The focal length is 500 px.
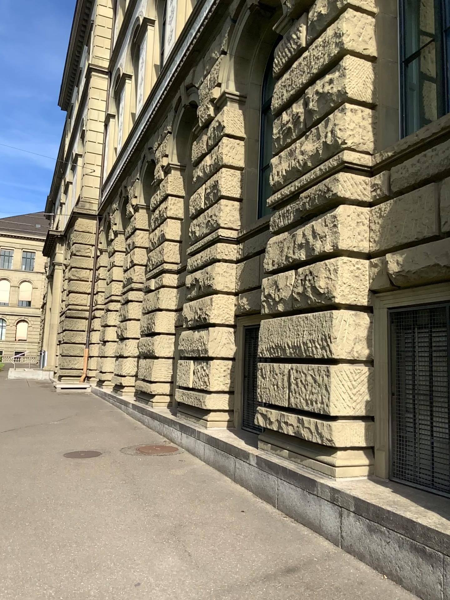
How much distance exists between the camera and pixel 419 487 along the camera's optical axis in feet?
13.8

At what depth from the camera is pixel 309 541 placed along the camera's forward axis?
408 cm

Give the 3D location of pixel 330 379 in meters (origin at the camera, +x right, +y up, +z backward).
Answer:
(0.98, -0.80, -4.61)

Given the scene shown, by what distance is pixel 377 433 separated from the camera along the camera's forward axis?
4.54 m

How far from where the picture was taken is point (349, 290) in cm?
461

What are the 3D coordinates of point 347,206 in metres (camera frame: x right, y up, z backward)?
(1.18, 0.84, -4.78)

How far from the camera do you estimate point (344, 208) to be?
478 cm

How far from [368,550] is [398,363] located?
63.8 inches

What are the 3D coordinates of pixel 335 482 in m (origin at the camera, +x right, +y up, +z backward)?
(0.94, -1.60, -4.23)

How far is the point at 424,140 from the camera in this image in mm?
4312

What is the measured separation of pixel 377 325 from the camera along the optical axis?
4.68m

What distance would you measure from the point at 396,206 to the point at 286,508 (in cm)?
298

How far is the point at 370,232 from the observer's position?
468 cm

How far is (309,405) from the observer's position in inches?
191
